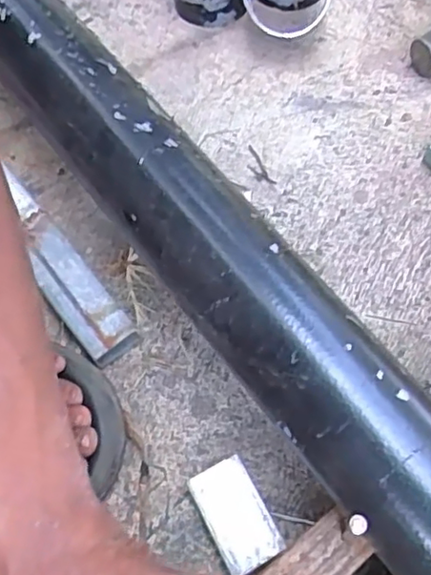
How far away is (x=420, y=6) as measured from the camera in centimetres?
56.7

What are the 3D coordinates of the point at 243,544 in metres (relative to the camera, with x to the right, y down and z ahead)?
(0.018, 0.161, 0.376)

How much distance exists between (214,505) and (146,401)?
92 mm

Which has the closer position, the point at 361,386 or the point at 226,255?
the point at 361,386

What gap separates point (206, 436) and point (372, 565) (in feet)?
0.448

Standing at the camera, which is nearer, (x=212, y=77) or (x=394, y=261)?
(x=394, y=261)

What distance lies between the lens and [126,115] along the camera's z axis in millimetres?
385

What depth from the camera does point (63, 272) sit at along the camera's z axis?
1.514 ft

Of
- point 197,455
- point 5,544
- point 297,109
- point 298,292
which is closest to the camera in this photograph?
point 5,544

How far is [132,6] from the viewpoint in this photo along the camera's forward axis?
61.6 centimetres

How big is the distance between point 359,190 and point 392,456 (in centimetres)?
27.0

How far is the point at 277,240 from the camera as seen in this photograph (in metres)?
0.347

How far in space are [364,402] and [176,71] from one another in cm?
38.8

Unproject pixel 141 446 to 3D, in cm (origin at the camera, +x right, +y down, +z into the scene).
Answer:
(-5.0, 10.9, 41.8)

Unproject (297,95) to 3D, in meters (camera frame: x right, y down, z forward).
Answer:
(0.073, -0.167, 0.543)

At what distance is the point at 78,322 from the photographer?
445 millimetres

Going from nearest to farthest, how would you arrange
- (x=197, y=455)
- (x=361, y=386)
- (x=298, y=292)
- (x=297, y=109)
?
(x=361, y=386) < (x=298, y=292) < (x=197, y=455) < (x=297, y=109)

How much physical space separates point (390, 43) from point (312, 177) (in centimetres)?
16.0

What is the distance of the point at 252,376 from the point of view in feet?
1.050

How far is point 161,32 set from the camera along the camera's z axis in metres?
0.597

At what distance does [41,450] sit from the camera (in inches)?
10.52

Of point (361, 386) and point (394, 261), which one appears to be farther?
point (394, 261)

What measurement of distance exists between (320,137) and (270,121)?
4.7cm
